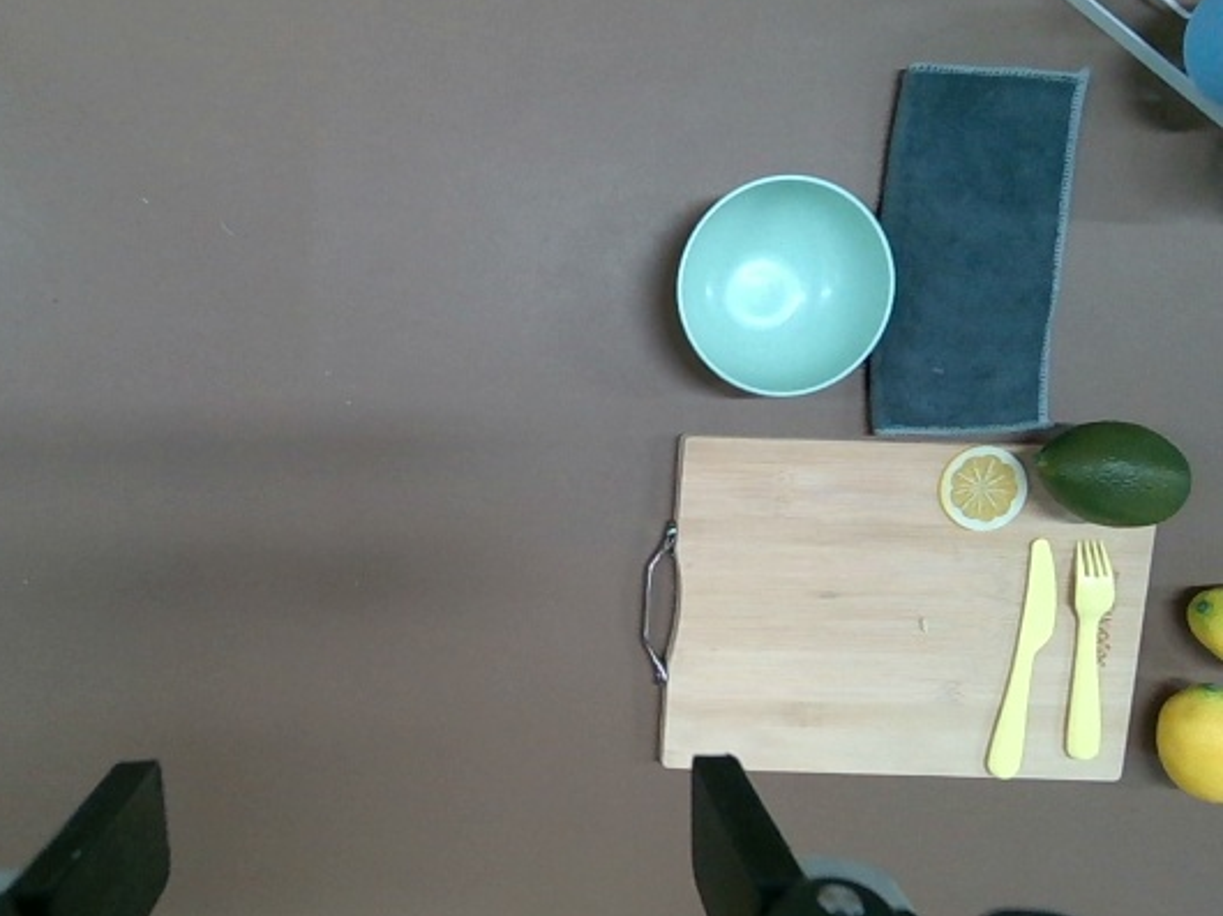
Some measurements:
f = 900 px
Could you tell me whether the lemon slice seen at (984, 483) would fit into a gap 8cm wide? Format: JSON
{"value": true}
